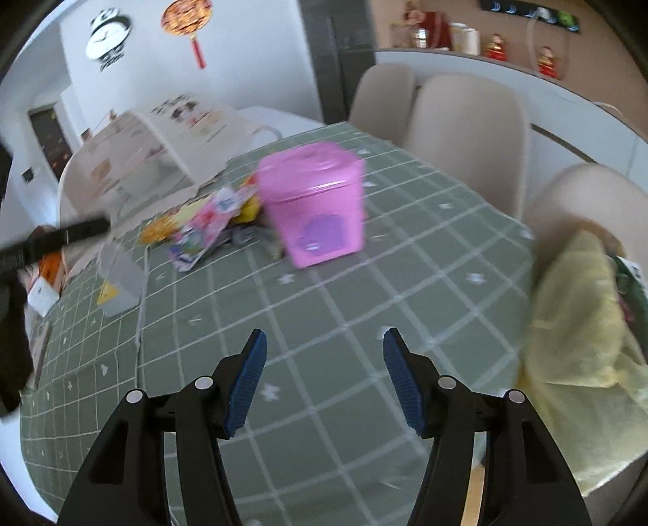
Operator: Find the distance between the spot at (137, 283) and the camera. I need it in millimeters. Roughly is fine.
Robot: 250
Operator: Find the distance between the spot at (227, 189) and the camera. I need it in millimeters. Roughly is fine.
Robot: 286
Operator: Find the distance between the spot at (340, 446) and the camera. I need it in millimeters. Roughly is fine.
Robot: 135
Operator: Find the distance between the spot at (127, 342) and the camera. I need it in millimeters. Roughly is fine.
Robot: 211
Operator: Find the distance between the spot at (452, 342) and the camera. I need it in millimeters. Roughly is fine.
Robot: 167
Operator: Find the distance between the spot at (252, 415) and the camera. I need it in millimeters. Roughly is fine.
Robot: 156
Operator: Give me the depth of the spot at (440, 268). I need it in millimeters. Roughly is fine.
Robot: 212
